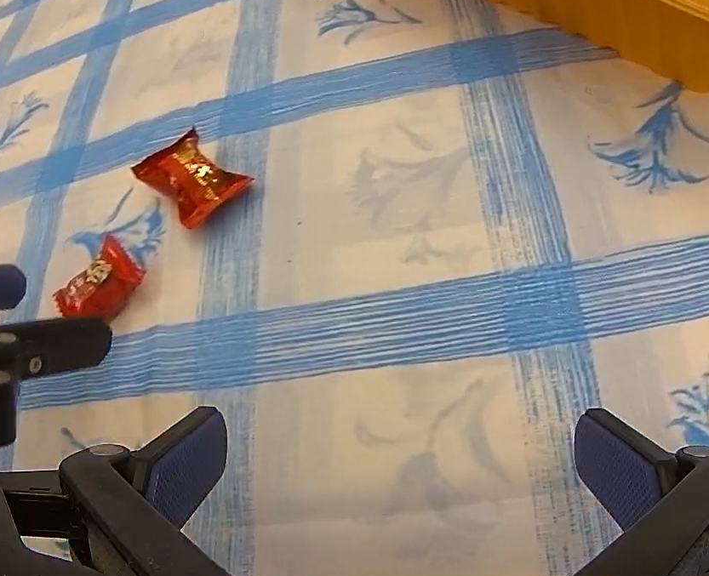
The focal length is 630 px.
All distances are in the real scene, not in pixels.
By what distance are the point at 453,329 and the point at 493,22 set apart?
15.5 centimetres

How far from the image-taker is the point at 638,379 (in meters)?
0.177

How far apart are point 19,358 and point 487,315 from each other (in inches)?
5.73

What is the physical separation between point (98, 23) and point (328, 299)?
0.292 meters

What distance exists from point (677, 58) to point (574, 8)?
0.049 m

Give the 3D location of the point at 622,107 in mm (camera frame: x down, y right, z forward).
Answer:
(-71, 104, 227)

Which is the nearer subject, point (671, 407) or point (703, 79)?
point (671, 407)

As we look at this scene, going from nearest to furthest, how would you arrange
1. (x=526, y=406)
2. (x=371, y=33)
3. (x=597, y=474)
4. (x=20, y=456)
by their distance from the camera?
(x=597, y=474), (x=526, y=406), (x=20, y=456), (x=371, y=33)

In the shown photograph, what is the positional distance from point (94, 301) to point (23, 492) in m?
0.164

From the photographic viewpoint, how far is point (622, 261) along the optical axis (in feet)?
0.647

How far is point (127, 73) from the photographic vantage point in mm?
333

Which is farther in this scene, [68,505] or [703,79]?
[703,79]

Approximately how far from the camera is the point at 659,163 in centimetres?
21.0

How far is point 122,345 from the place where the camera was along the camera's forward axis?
0.783ft

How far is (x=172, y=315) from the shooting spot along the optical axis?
0.239 m

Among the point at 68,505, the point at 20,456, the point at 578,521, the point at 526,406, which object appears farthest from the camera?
the point at 20,456

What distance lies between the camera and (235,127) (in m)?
0.281

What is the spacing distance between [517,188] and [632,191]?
1.65 inches

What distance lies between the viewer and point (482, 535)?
169 millimetres

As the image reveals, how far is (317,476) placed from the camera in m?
0.192

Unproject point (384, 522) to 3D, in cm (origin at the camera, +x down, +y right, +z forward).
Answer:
(6.9, 0.8, 17.9)

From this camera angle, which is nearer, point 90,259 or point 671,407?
point 671,407

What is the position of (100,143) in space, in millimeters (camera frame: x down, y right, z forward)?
(-74, -134, 308)
